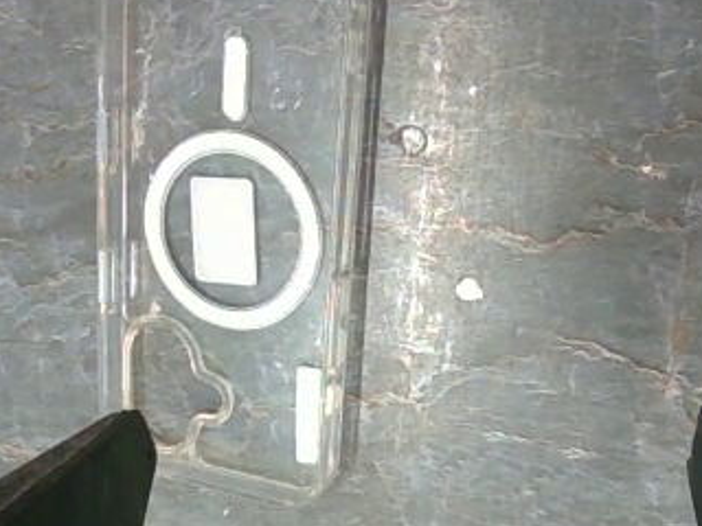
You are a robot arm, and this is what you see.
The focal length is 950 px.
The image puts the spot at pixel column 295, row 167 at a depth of 0.258 m.
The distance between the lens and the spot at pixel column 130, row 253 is 0.288 m.
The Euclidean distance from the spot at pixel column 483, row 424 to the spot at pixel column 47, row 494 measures 0.159 m.
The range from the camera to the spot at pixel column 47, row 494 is 0.111 m.
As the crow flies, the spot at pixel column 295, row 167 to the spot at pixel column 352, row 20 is 0.041 m.
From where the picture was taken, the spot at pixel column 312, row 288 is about 0.264 m away.
